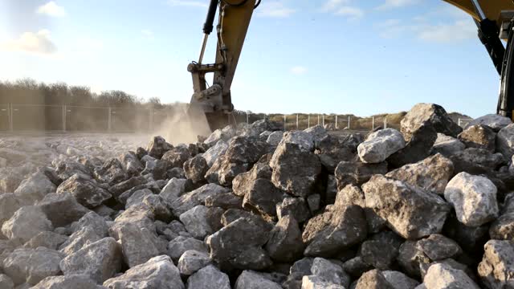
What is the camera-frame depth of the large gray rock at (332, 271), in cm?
263.7
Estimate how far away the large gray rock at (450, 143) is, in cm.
356.4
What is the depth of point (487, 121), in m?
4.17
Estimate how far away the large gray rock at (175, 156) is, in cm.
501.6
